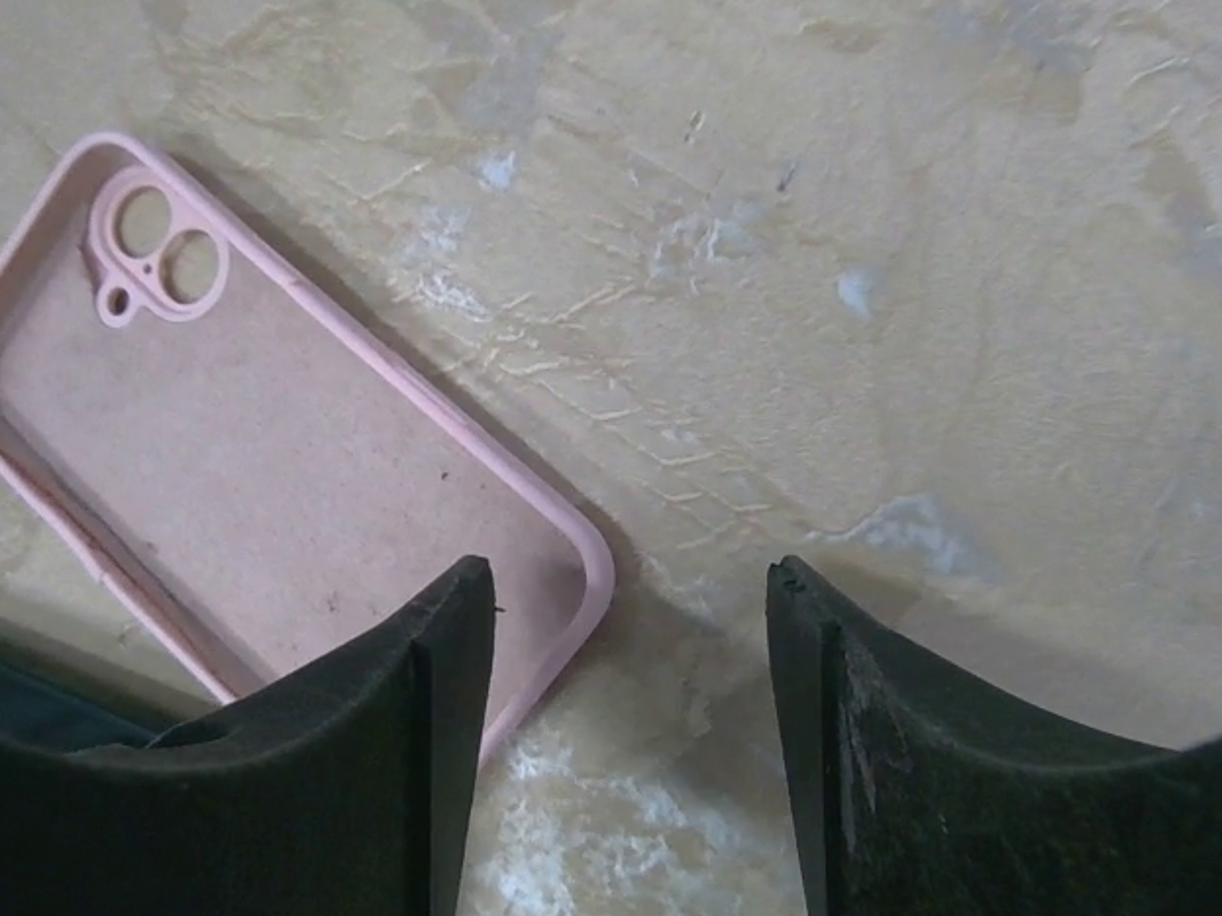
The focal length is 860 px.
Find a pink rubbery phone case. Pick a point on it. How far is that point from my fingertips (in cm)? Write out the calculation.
Where the fingertips would meet: pixel (630, 571), depth ~ 15.0 cm
Pink rubbery phone case: pixel (261, 481), depth ~ 18.2 cm
Ahead = object depth - fingertip depth = 18.2 - 15.0 = 3.2 cm
Right of the fingertips ~ -7.9 cm
Down from the fingertips ~ -1.6 cm
Distance = sqrt(ahead**2 + right**2 + down**2) = sqrt(3.2**2 + (-7.9)**2 + (-1.6)**2) = 8.7 cm
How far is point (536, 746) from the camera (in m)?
0.168
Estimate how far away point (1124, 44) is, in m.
0.152
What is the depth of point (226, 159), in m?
0.186
